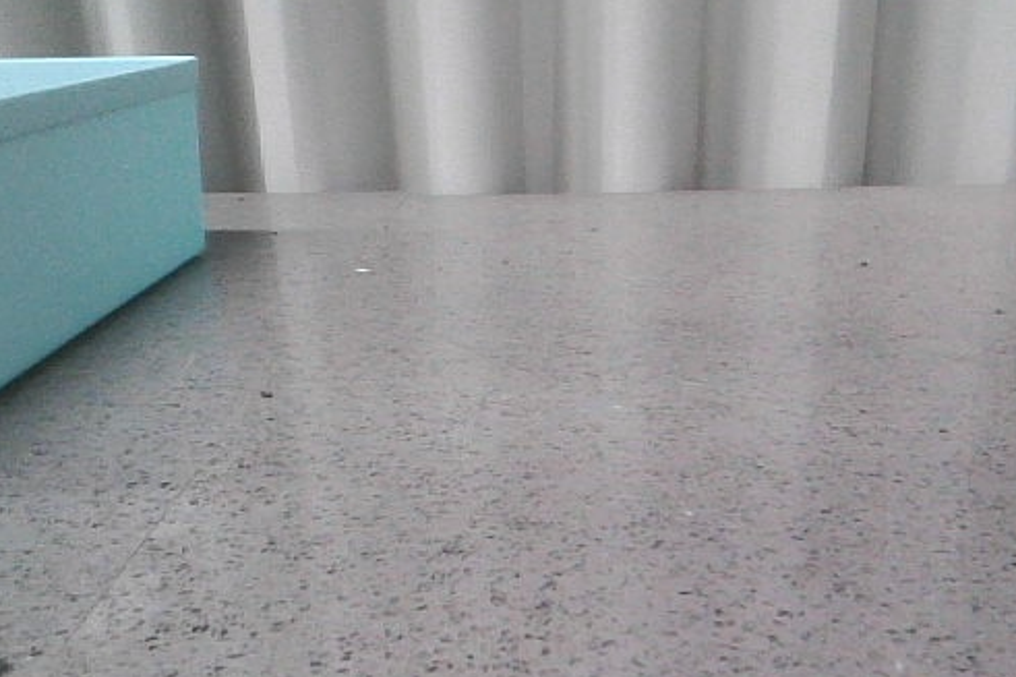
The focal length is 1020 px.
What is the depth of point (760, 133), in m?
0.73
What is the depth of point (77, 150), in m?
0.42
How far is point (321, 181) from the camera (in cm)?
73.3
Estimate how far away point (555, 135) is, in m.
0.79
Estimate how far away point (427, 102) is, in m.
0.71
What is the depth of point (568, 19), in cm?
75.6
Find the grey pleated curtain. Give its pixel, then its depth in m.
(323, 67), 0.717 m
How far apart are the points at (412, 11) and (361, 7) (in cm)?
5.9
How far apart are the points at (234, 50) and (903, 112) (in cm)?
51.4
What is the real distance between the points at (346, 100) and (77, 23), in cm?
22.5
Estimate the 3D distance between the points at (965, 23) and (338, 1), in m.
0.44
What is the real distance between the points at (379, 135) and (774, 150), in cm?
30.0
